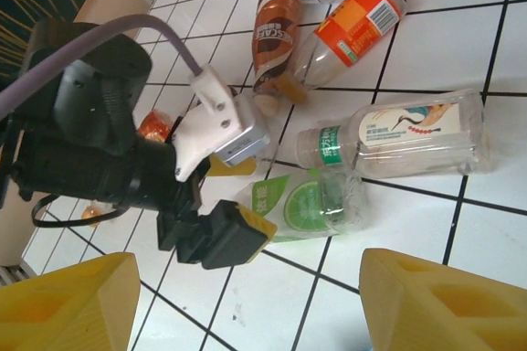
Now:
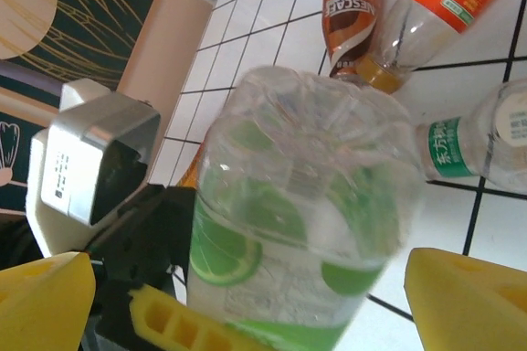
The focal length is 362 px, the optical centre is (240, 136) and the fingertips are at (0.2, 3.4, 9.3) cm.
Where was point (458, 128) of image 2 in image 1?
[337, 133]
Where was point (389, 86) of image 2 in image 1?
[298, 99]
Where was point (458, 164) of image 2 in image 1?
[335, 157]
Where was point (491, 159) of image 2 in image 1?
[358, 157]
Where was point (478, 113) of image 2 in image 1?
[350, 124]
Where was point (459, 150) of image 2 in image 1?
[337, 147]
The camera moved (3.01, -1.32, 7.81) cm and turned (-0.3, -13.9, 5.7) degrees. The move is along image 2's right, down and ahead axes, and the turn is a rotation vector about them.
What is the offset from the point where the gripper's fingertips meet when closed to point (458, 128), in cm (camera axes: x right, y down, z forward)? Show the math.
Same point in image 1: (337, 133)
Lens distortion: small, but there's too little parallax to triangulate reliably
Estimated depth ≈ 22.7 cm
Right of the camera = (x − centre x) × depth / focal length = (458 − 240) × 22.7 / 362 = 13.7 cm
Down from the camera = (y − centre y) × depth / focal length = (128 − 136) × 22.7 / 362 = -0.5 cm
From the fingertips = (right, down, depth) − fingertips = (13.7, -0.5, 22.7) − (0.2, 3.4, 9.3) = (13.5, -3.9, 13.4) cm
Between the fingers? no
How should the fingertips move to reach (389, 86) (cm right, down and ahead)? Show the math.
Same point in image 1: (298, 99)
Lens distortion: small
Without the rotation = (298, 99) rotated by (0.3, 13.9, -5.7) degrees = (389, 84)
Disparity in y = 84 − 86 = -2 px, too small to triangulate
Estimated depth ≈ 31.5 cm
Right of the camera = (x − centre x) × depth / focal length = (389 − 240) × 31.5 / 362 = 13.0 cm
Down from the camera = (y − centre y) × depth / focal length = (86 − 136) × 31.5 / 362 = -4.4 cm
From the fingertips = (right, down, depth) − fingertips = (13.0, -4.4, 31.5) − (0.2, 3.4, 9.3) = (12.8, -7.8, 22.2) cm
Between the fingers? no
